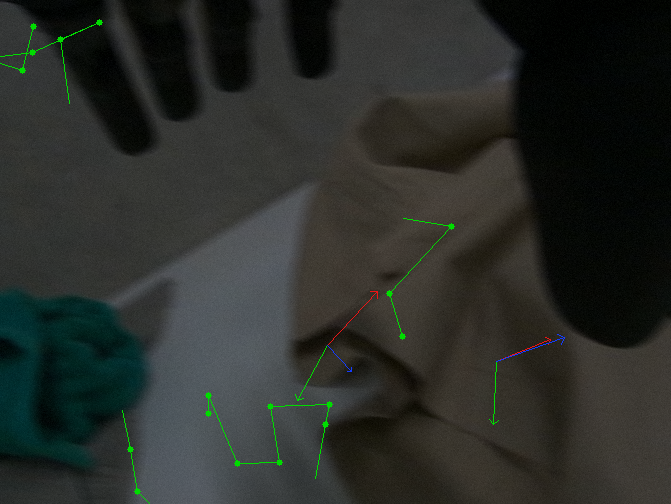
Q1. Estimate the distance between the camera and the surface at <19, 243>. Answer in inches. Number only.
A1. 24

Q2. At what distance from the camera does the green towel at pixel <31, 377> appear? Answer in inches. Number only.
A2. 11

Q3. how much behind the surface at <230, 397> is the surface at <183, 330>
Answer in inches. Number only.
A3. 5

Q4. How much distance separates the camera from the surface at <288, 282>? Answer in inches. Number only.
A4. 19

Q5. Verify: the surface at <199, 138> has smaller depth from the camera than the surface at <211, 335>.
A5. No

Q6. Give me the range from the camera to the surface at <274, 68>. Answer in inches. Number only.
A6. 28

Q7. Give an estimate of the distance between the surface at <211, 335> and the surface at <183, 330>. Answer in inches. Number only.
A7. 2

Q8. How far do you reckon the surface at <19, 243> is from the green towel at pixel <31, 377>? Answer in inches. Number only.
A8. 16

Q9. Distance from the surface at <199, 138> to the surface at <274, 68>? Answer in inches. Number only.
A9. 6

